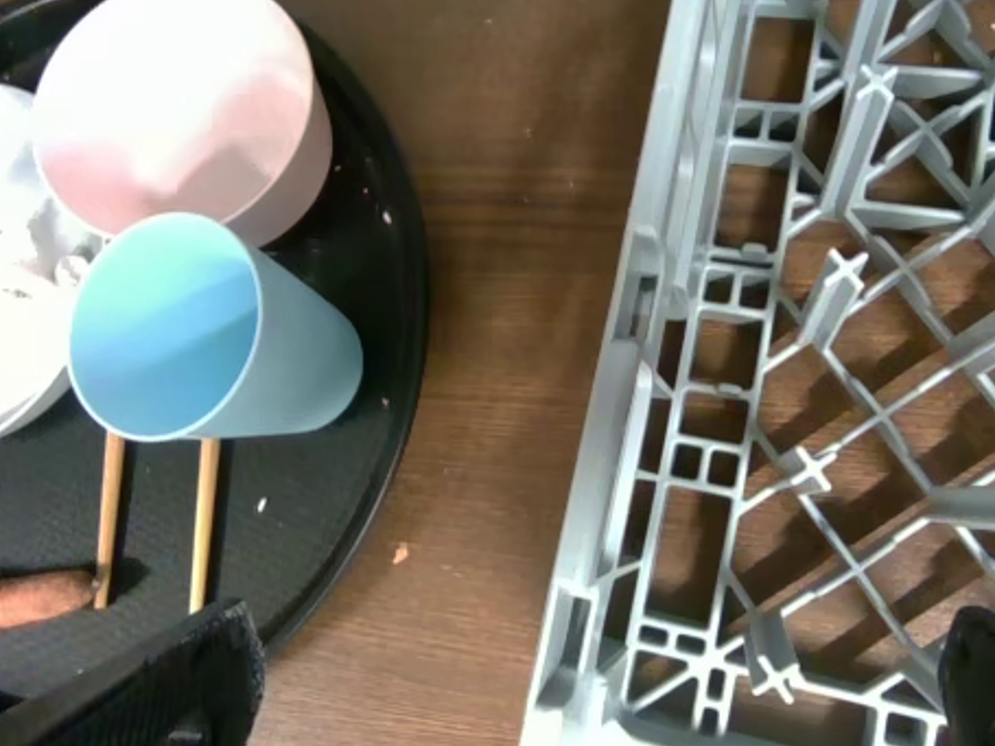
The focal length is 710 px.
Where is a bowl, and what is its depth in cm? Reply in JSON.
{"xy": [182, 121], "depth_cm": 33.3}
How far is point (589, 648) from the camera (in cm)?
20.0
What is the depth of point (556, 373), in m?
0.295
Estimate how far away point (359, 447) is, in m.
0.302
